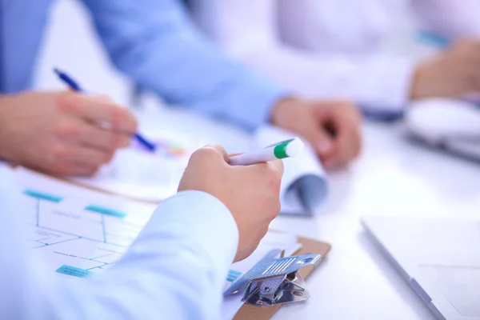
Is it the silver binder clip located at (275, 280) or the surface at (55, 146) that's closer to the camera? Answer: the silver binder clip located at (275, 280)
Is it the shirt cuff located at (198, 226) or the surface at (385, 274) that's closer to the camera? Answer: the shirt cuff located at (198, 226)
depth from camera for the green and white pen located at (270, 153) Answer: 69.7 cm
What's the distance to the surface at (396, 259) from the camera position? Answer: 76.3 cm
